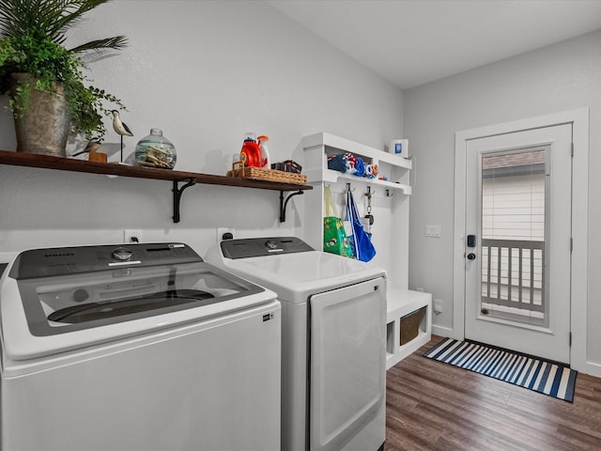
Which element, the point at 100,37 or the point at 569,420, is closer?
the point at 100,37

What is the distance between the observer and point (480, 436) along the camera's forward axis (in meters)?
1.82

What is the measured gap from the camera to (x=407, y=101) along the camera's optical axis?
3.65 metres

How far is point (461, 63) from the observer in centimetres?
302

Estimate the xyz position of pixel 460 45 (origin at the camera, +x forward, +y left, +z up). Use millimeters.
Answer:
(2715, -1361, 1528)

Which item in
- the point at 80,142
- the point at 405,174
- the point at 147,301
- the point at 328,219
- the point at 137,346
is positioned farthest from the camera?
the point at 405,174

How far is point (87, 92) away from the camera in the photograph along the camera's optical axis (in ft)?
4.11

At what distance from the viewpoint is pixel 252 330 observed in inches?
41.4

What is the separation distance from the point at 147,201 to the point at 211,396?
1.05m

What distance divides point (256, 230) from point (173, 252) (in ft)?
2.24

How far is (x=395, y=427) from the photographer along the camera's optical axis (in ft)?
6.28

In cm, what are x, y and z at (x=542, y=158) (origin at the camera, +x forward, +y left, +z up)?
(275, -208, 58)

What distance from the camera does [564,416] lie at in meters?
1.98

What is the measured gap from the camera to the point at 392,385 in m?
2.35

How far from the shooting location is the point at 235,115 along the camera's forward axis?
6.51ft

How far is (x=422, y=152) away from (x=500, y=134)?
76 centimetres

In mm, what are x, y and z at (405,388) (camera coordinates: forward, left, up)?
(2316, -759, -1181)

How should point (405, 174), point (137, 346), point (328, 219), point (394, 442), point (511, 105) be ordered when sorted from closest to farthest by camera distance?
point (137, 346) → point (394, 442) → point (328, 219) → point (511, 105) → point (405, 174)

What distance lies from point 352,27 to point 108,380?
2690mm

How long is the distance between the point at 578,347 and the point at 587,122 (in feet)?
5.90

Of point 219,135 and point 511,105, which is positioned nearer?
point 219,135

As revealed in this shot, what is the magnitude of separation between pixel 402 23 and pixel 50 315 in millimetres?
2760

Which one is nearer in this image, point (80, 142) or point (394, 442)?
point (80, 142)
